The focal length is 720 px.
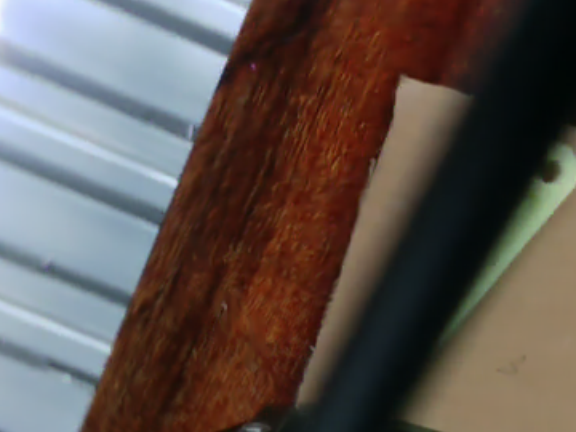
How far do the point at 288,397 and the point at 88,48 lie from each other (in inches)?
6.96

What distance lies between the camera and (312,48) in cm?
31.4

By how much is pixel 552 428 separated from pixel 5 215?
25.7cm

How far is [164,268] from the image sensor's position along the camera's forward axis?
0.323 meters

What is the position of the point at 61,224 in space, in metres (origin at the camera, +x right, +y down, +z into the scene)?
(-0.100, 0.004, 0.327)

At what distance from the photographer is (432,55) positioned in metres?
0.309

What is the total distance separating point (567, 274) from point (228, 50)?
0.175 metres

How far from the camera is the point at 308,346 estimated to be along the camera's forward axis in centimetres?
31.8

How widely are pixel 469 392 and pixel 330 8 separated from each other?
0.578 ft

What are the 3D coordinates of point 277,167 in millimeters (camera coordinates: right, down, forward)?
(-5, -21, 317)

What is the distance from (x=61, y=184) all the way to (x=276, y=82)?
0.105 m

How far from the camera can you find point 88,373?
32.9 centimetres

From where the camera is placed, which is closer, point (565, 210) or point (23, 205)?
point (565, 210)

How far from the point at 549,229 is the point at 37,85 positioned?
0.757 ft

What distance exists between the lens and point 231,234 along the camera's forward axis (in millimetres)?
320

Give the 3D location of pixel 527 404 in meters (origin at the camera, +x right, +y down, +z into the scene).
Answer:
(0.103, 0.081, 0.305)

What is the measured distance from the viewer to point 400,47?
310 mm

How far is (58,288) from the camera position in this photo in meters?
0.329

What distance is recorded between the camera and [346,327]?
30.7 cm

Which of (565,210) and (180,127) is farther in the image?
(180,127)
